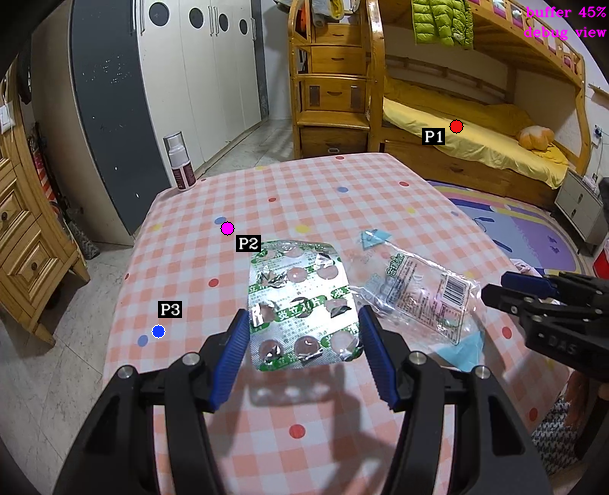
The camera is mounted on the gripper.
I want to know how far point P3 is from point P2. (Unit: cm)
13.5 cm.

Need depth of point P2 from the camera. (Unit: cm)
25.3 cm.

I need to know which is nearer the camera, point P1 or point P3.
Point P3.

